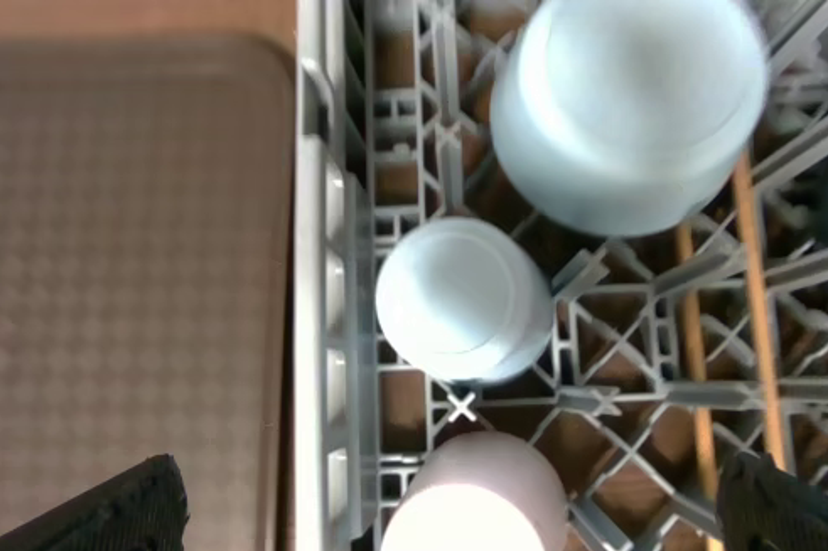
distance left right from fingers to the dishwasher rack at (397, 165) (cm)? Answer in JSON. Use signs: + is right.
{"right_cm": -2.5}
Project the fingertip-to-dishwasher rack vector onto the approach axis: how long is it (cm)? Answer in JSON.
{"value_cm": 23.5}
